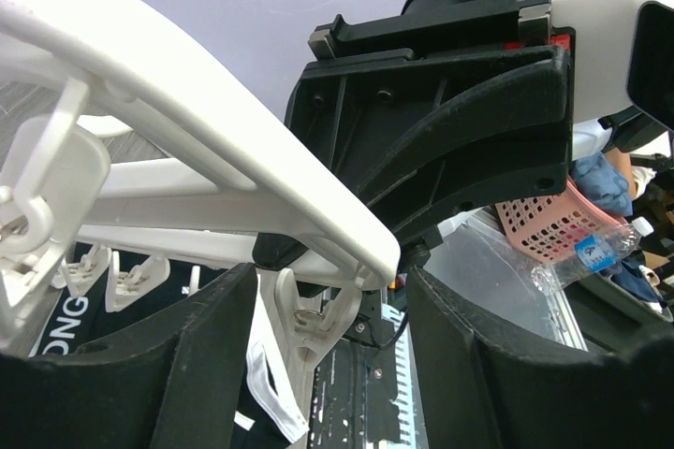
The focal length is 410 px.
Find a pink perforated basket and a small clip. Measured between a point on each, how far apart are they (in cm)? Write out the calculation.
Pink perforated basket: pixel (549, 222), depth ~ 79.3 cm
Small clip: pixel (132, 284), depth ~ 23.1 cm
Offset in the image plane ~ 54.1 cm
Depth offset = 79.3 - 23.1 = 56.2 cm
Straight-line distance = sqrt(offset in the image plane**2 + depth offset**2) = sqrt(54.1**2 + 56.2**2) = 78.0 cm
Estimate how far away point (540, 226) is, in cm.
80.8
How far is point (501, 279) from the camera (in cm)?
76.0
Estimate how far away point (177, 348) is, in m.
0.074
